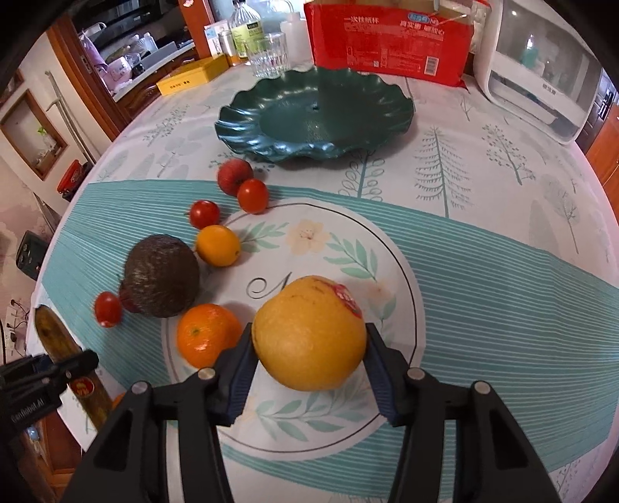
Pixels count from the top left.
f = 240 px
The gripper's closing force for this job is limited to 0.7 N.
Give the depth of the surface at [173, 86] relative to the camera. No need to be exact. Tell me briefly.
Looks like 39 cm.
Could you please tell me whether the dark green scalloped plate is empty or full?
Empty
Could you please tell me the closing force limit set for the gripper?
The closing force limit is 0.7 N.
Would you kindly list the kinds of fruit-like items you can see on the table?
Tomatoes, large yellow citrus, orange, avocado-like fruit, bumpy red fruit, banana-like item
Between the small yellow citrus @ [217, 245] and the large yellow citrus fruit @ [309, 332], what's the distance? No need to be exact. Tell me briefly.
Close to 11 cm.
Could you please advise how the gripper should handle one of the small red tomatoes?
Please grip it very gently, as its thin skin could split under pressure.
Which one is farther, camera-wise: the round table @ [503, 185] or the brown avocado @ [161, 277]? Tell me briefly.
The round table is further away.
